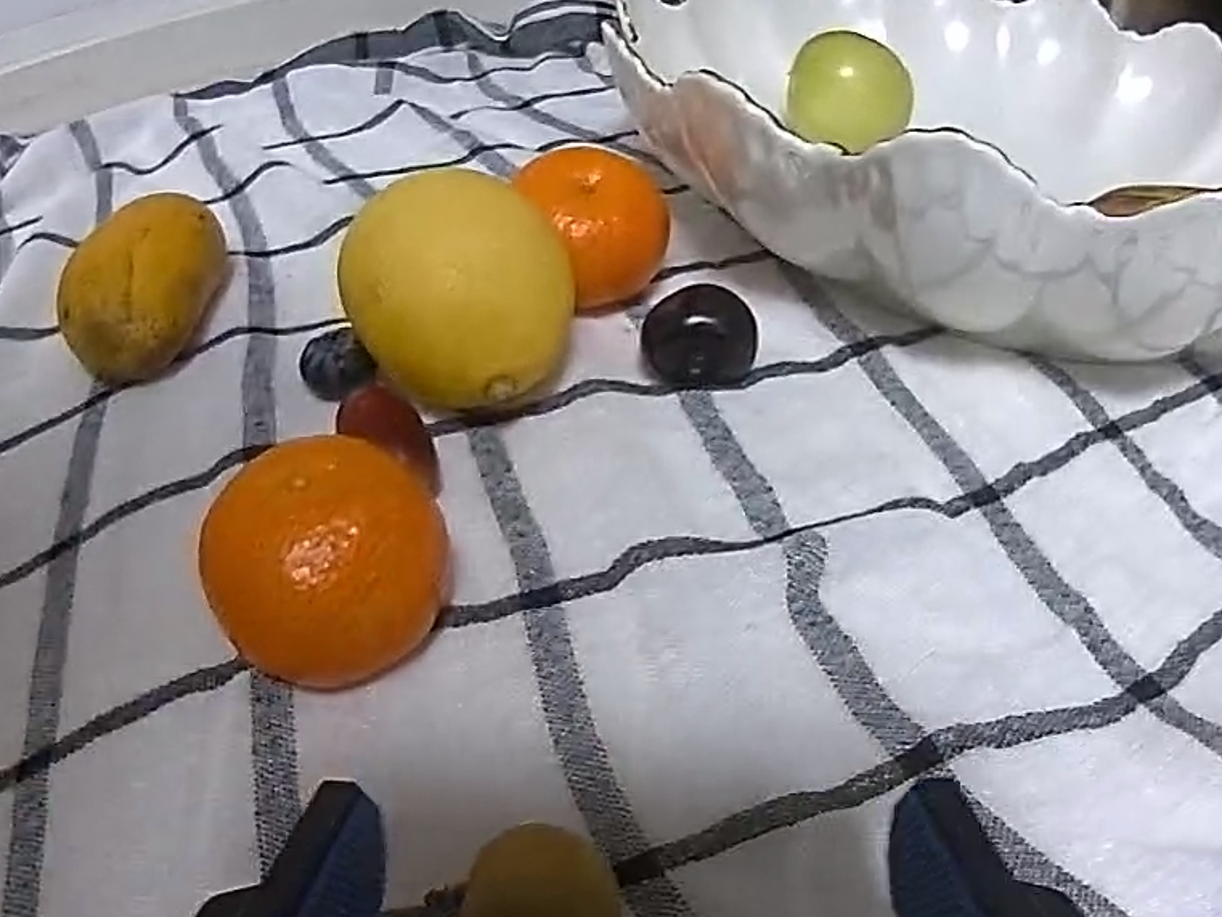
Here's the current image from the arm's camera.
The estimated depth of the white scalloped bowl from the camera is 374 mm.
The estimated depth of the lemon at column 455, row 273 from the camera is 209 mm.
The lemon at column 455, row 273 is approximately 54 mm in width.
